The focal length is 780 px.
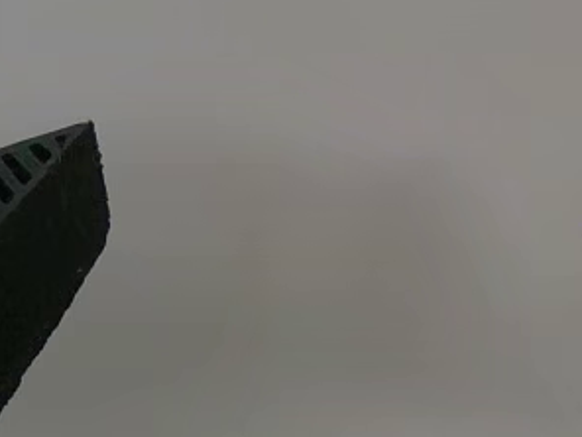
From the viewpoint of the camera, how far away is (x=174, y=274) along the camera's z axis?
30.8 cm

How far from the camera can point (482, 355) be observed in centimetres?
27.5

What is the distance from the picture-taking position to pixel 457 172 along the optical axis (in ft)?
1.036

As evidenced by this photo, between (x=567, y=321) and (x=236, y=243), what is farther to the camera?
(x=236, y=243)

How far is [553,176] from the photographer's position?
31.0 centimetres

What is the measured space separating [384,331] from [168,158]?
12.1cm

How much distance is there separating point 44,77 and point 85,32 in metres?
0.031

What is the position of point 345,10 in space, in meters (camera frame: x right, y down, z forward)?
(0.026, -0.102, 0.372)

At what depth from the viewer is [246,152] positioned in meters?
0.335

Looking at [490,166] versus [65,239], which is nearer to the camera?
[65,239]

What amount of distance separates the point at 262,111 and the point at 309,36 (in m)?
0.049

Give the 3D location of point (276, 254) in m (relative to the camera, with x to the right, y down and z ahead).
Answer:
(-0.005, 0.014, 0.307)

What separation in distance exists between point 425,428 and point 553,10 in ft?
0.693

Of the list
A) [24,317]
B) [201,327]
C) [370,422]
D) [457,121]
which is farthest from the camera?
[457,121]

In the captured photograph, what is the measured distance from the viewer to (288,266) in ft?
0.996

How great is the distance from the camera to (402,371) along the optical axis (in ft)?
0.906

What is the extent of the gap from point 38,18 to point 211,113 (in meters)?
0.112

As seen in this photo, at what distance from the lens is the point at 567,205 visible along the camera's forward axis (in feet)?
0.989

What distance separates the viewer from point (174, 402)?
0.926 feet

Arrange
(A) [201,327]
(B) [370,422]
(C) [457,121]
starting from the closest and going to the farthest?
(B) [370,422]
(A) [201,327]
(C) [457,121]

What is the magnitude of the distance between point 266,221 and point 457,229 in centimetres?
7.6

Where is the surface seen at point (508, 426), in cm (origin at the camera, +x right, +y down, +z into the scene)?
(7.4, 7.0, 26.1)
